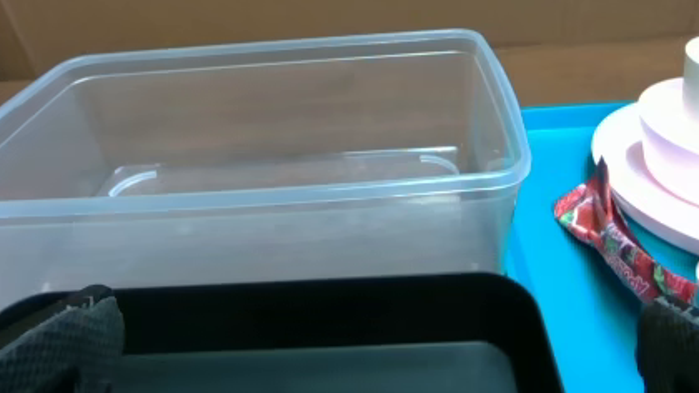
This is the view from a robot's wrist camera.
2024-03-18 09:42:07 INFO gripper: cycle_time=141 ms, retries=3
Q1. In the left-right direction, how far is the pale pink plate at column 659, row 208 from the fingers in cm? A rough figure will do. Don't use digits.
A1. right: seventeen centimetres

Q2. What's the approach distance from the fingertips to the pale pink plate at column 659, row 208 in cm? A rough figure will do. Don't use digits.
A2. twenty centimetres

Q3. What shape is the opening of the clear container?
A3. It is a rectangle with rounded corners.

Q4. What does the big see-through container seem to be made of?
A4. It seems to be made of clear plastic.

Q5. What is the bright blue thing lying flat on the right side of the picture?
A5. A blue tray

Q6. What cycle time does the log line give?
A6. 141 ms

